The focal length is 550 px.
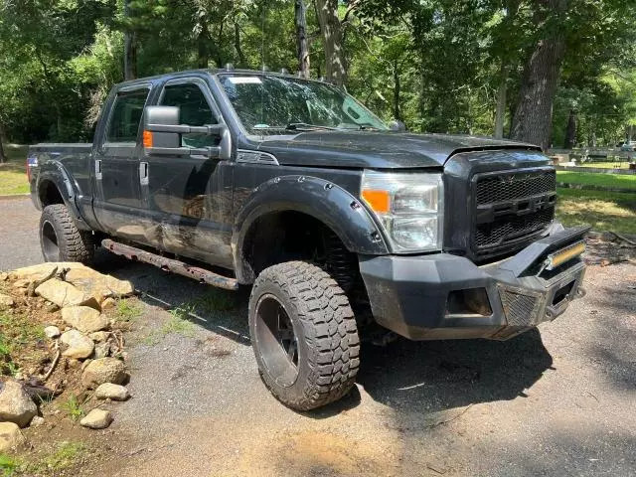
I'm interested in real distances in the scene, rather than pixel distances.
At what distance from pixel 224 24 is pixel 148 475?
22529mm

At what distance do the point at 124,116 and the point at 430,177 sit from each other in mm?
3386

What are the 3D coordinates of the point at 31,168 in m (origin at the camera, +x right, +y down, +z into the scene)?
(-3.35, -0.82, 6.44)

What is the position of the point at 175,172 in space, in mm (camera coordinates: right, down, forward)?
(-1075, -498, 4160)

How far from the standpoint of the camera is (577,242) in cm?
354

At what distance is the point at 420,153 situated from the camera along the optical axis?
292 cm

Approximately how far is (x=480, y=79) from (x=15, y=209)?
1608 centimetres

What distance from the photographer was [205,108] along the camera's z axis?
4.07 meters

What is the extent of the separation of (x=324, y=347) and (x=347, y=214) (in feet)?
2.41

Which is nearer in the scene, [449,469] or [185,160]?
[449,469]

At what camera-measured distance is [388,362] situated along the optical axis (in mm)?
3955

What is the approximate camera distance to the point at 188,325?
4.70 m

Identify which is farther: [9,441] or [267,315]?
[267,315]

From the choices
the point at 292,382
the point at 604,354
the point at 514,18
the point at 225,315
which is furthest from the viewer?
the point at 514,18

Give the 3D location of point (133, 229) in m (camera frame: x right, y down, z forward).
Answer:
(-1.63, -0.08, 4.87)

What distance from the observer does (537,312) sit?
9.67 feet

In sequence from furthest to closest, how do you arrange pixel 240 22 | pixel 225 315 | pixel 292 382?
pixel 240 22 → pixel 225 315 → pixel 292 382

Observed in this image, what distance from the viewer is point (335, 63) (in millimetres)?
11289

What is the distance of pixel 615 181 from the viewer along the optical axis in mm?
15766

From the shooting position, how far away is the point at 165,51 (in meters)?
19.2

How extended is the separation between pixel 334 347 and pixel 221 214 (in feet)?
4.36

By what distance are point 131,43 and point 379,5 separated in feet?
33.0

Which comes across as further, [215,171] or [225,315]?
[225,315]
